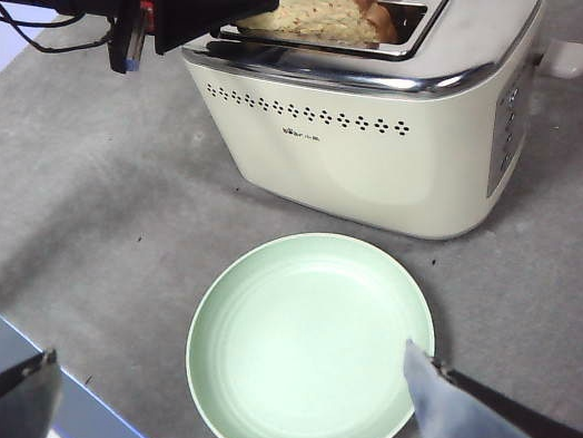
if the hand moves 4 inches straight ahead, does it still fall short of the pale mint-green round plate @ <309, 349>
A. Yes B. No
A
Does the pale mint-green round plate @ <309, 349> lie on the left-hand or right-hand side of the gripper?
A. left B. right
B
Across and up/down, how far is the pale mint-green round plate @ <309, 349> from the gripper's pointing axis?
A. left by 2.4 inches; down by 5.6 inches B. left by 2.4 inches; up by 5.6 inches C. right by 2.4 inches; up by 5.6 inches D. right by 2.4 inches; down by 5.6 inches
D
